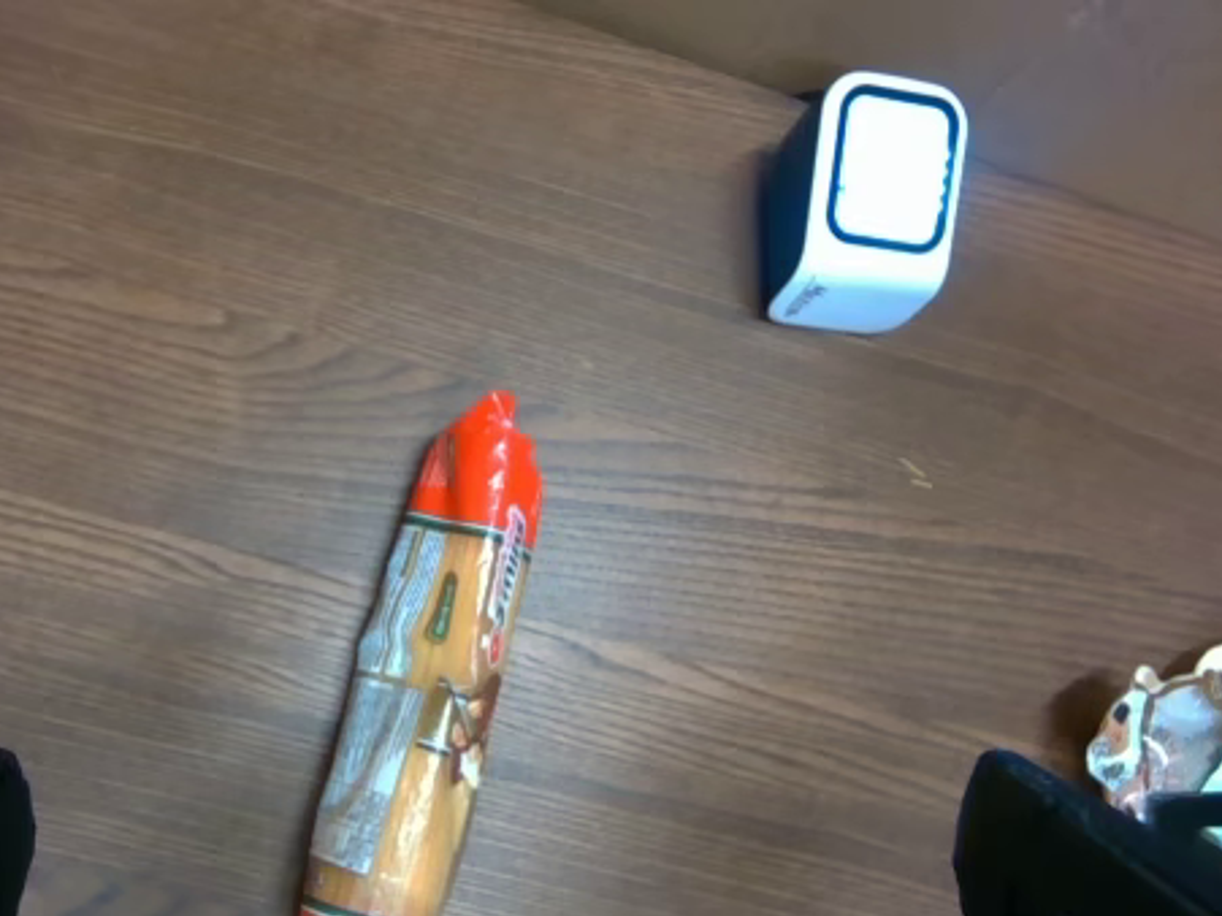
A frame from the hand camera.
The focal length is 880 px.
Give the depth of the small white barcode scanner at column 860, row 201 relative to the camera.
Somewhere near 47.7 centimeters.
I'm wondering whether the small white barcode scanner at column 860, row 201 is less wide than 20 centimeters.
yes
